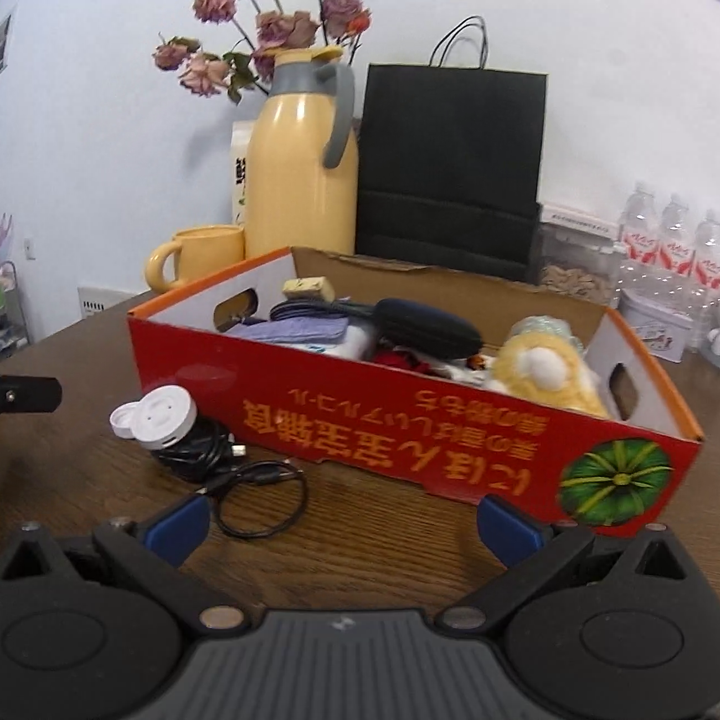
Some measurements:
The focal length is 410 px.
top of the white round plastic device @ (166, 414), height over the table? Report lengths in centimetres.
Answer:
It reaches 3.4 cm.
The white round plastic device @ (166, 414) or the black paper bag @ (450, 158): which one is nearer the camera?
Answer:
The white round plastic device, it seems.
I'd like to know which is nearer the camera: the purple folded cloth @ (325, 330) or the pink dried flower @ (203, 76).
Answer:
Going with the purple folded cloth.
